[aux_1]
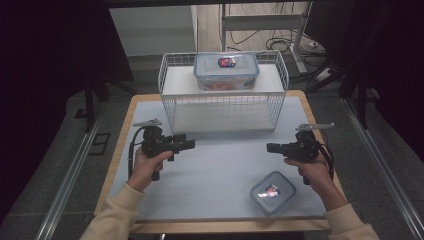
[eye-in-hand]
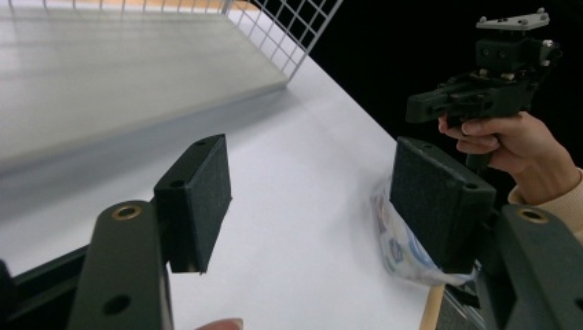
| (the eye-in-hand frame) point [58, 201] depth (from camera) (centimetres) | 20.1 |
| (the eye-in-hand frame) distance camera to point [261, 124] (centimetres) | 36.7 |
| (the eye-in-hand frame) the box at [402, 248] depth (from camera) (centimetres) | 30.5 |
